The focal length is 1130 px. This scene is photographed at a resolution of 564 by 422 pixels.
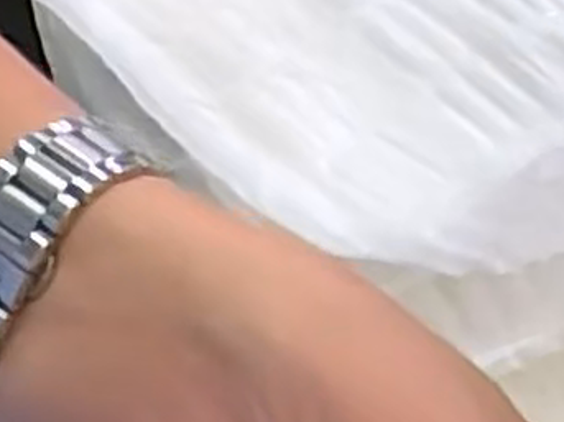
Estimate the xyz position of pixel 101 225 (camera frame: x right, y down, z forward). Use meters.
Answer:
(-0.034, 0.003, 0.216)

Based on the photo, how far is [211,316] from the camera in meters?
0.212

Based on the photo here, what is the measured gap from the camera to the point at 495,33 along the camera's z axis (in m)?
0.465

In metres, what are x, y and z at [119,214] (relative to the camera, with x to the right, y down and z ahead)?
(-0.031, 0.001, 0.216)

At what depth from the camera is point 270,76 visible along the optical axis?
0.452 meters

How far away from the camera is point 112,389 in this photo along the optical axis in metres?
0.214

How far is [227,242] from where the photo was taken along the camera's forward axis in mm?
219

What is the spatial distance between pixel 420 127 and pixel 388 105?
0.016 metres

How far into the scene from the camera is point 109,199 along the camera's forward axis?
21.8cm

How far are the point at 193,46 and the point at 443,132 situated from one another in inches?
4.32

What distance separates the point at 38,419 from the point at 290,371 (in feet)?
0.170

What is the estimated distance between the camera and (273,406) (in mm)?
209

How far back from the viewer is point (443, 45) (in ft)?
1.515

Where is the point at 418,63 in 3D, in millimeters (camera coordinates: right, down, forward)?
(54, -59, 456)

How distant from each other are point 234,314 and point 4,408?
0.051 meters

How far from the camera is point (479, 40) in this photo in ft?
1.518
